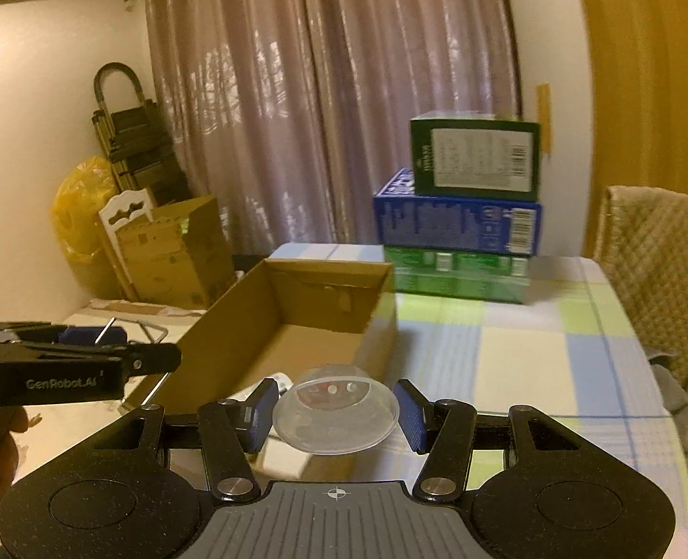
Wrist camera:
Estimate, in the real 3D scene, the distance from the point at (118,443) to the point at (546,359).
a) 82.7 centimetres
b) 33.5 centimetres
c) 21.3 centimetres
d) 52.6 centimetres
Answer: d
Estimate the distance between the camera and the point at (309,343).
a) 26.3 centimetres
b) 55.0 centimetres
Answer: b
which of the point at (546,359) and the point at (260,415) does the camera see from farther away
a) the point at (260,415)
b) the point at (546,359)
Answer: b
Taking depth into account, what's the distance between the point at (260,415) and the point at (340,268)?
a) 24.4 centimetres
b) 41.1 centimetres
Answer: b
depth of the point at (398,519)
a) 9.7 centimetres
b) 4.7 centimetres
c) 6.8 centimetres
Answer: b
